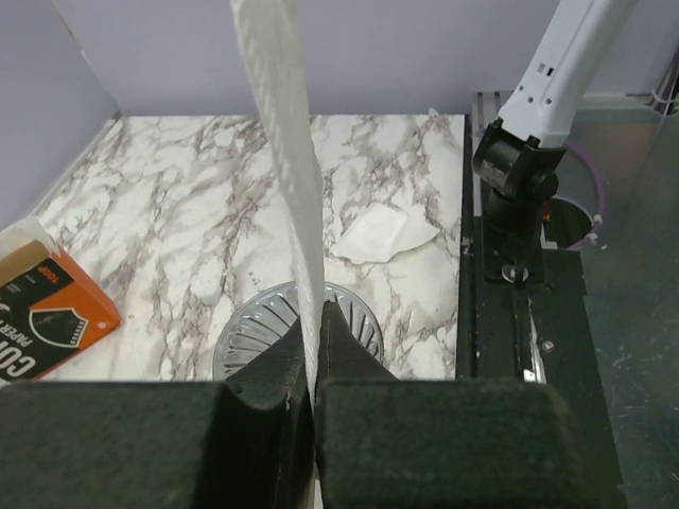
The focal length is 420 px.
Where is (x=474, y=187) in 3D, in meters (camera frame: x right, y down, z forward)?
(0.193, -0.106, 0.608)

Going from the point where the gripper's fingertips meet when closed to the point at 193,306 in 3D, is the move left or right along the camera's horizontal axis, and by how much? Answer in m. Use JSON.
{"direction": "left", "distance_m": 0.190}

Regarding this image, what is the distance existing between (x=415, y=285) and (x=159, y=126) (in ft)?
2.082

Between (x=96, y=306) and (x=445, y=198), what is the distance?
0.485 metres

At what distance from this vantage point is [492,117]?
705 mm

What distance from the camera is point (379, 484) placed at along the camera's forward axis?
29 millimetres

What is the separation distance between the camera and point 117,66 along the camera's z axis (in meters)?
0.828

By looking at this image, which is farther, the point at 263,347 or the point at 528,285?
the point at 528,285

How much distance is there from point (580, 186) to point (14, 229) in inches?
27.73

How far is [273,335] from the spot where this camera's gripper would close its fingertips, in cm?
16.6

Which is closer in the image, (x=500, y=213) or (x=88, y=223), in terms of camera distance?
(x=500, y=213)

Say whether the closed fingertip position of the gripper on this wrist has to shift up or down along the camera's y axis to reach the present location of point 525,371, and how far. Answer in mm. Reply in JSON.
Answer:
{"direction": "down", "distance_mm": 100}

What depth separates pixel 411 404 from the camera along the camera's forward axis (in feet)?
0.107

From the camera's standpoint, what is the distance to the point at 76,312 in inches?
19.39

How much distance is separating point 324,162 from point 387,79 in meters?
0.208

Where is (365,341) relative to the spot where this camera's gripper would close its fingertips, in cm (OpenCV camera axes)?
(2.2, 3.6, 12.6)

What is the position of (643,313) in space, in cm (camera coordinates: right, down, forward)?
(33.5, 6.0, 45.8)

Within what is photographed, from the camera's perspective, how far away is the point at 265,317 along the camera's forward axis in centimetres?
29.8

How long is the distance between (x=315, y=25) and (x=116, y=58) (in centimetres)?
41.8

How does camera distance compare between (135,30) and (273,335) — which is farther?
(135,30)

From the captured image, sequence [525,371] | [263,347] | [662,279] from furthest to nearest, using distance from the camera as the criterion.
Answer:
[662,279] > [525,371] > [263,347]

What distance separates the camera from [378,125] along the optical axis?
29.08 inches

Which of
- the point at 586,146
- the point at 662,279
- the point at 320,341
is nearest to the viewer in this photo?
the point at 320,341

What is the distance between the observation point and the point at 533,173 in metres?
0.440

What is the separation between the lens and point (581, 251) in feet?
1.701

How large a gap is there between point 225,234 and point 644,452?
1.823ft

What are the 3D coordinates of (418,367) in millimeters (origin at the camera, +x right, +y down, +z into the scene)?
(83, 118, 455)
